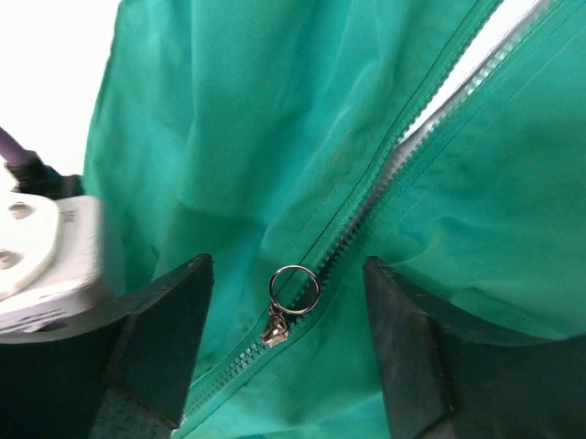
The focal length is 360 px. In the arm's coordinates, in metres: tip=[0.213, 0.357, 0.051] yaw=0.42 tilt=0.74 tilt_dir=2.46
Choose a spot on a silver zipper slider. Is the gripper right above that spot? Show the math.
Silver zipper slider: pixel (277, 326)
Going straight down, the gripper lands at: (287, 262)
Gap right in the image ≈ -0.002 m
Gap up in the image ≈ -0.026 m
Image right, in the arm's axes = (cos(yaw), sin(yaw)) = (cos(0.42), sin(0.42)) = (0.913, 0.408)
Image up, in the arm's axes = (-sin(yaw), cos(yaw)) = (-0.408, 0.913)
Move = gap right × image right + gap up × image up = -0.002 × (0.913, 0.408) + (-0.026) × (-0.408, 0.913) = (0.009, -0.025) m
New position = tip + move = (0.213, 0.357) + (0.009, -0.025) = (0.222, 0.332) m
Length of the move = √(0.009² + (-0.025)²) = 0.027 m
Lined up (within 0.02 m)? 0.027 ≥ 0.02, so no
